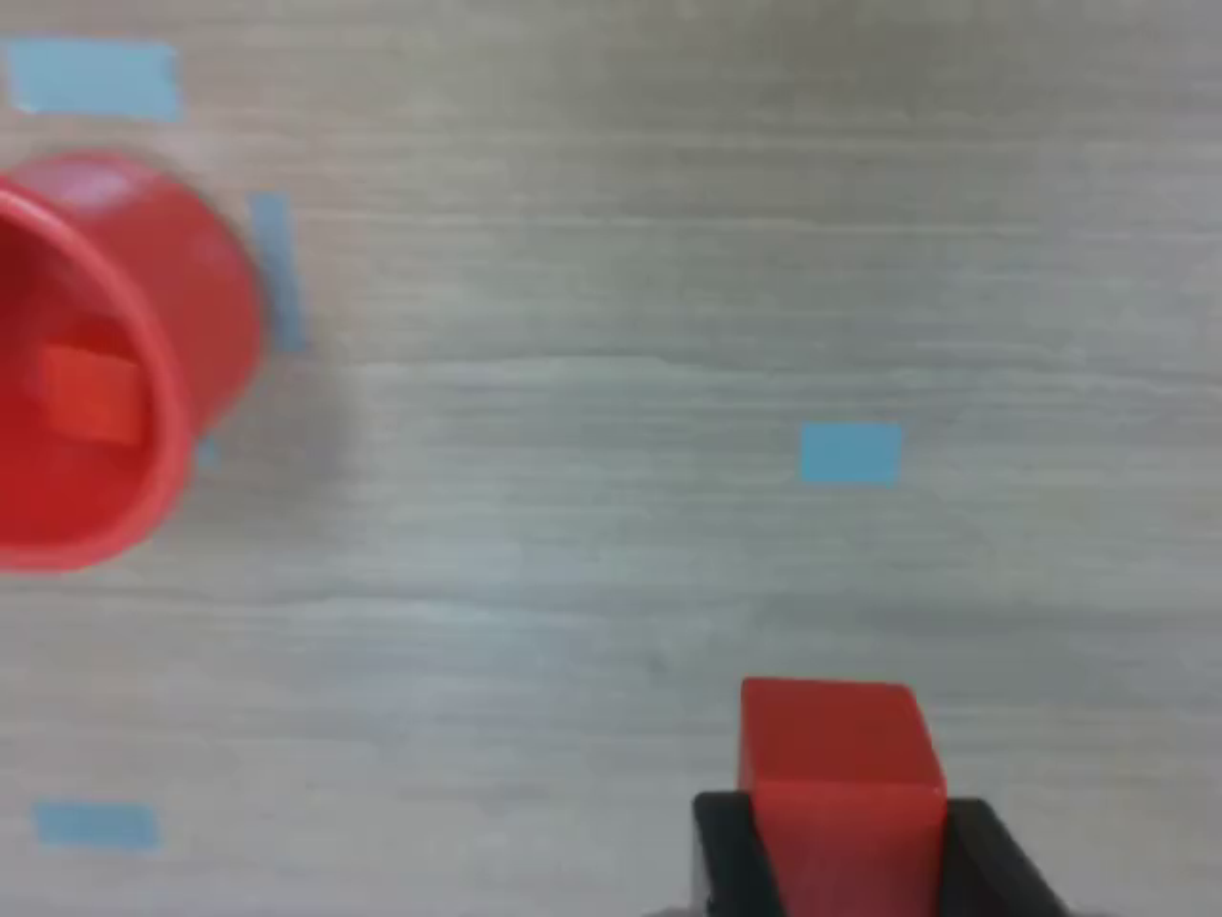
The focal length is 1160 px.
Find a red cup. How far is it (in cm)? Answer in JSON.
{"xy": [128, 291], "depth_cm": 24.6}
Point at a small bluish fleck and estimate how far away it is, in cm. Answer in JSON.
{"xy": [842, 453], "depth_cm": 33.2}
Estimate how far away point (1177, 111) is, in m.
0.283
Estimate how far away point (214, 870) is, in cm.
42.6
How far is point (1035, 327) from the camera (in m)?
0.310
